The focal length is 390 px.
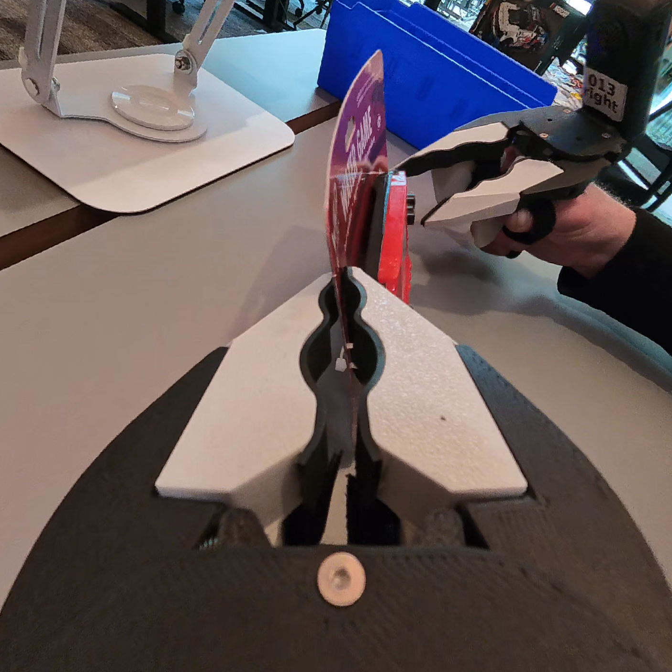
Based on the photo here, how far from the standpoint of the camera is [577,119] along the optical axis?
11.07 inches

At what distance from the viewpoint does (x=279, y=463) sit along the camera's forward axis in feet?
0.227

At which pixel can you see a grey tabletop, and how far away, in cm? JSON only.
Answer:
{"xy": [133, 325], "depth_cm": 21.0}

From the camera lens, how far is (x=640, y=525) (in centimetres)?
25.7

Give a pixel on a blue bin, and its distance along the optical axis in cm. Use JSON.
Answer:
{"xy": [422, 86], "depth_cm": 42.4}

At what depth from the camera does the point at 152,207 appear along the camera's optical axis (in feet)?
0.847

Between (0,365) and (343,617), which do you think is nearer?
(343,617)

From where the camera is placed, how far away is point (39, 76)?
0.246 metres

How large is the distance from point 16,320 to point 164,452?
17.4cm

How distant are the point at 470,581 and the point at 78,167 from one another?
313 mm

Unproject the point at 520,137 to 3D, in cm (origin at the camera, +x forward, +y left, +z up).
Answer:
(28.3, -14.1, 15.4)

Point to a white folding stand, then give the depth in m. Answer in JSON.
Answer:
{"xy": [118, 121], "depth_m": 0.287}

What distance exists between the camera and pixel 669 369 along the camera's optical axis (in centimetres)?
38.8

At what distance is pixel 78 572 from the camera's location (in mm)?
57

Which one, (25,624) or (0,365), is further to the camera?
(0,365)

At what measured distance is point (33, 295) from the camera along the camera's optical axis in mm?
200

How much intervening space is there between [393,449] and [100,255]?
0.226 meters

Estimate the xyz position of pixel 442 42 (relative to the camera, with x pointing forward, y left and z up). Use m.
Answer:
(0.547, -0.159, 0.443)

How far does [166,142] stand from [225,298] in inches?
6.27

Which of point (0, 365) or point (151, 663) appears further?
point (0, 365)
